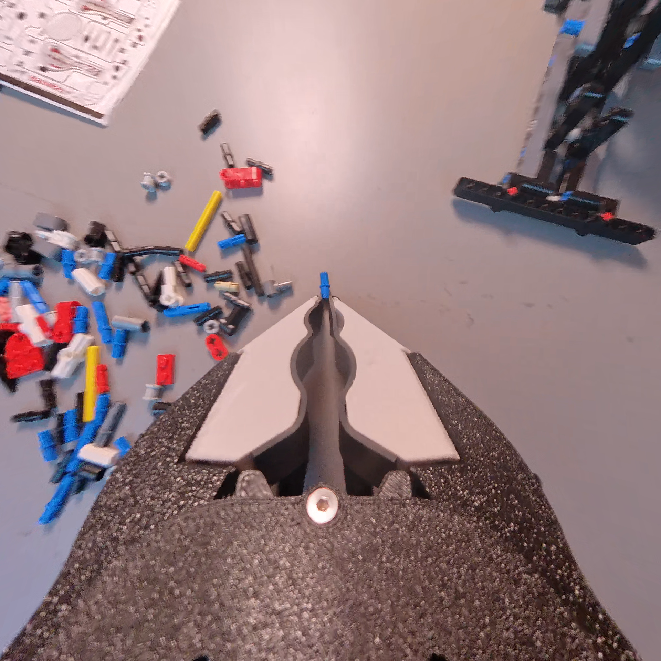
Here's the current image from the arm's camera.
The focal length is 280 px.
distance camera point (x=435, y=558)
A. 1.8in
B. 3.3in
A
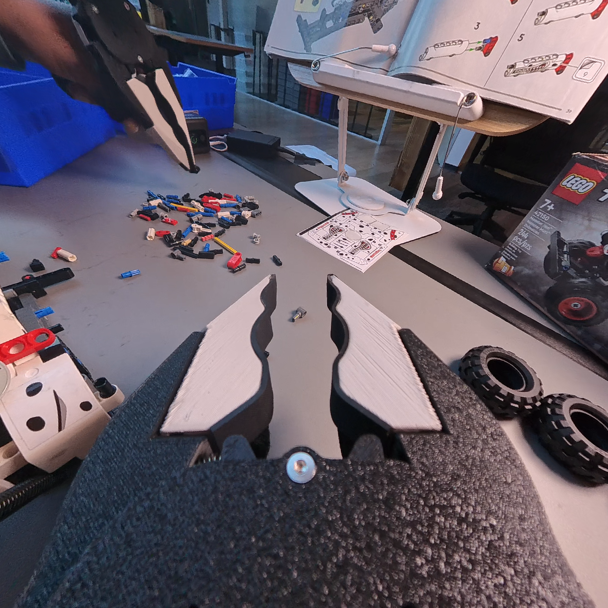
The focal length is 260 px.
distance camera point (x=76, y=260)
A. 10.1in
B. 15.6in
A
